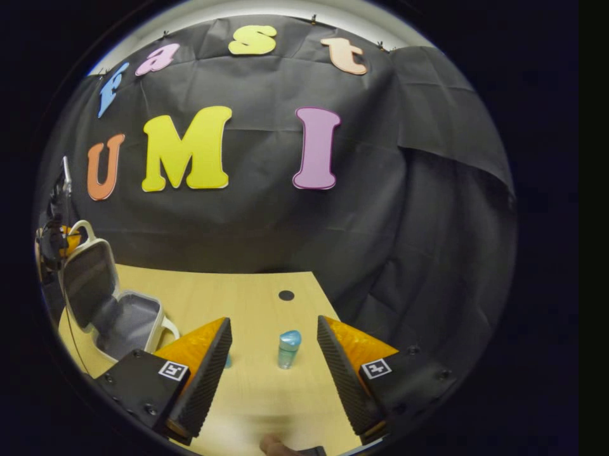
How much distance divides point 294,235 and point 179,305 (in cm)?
51.3

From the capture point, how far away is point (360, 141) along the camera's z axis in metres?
0.736

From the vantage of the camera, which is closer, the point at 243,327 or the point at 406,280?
the point at 243,327

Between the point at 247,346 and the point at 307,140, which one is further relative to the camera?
the point at 307,140

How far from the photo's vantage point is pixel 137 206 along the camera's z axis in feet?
1.954

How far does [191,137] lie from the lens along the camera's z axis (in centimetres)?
58.1

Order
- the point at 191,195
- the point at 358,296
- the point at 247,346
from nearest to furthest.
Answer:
the point at 247,346
the point at 191,195
the point at 358,296

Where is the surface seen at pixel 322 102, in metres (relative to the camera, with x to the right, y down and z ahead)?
(0.088, -0.526, 0.641)

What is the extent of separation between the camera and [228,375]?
344 mm

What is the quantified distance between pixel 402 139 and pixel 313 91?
0.437 m

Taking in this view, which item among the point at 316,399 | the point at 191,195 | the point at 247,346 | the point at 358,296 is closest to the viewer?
the point at 316,399

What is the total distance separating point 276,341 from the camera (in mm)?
491

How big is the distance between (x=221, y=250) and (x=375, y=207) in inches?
26.04

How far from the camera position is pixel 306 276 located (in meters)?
0.851

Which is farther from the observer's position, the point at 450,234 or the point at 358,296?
the point at 358,296

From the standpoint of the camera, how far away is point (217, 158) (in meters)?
0.635

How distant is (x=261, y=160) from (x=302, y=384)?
76.2cm

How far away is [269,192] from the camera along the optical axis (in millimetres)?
721

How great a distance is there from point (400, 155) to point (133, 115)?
1105 millimetres

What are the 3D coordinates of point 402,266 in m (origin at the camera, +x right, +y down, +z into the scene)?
(0.469, 0.189, 0.893)

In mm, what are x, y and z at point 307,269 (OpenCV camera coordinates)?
(18, 200, 883)

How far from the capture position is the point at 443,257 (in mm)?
700

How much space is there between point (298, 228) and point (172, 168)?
21.07 inches
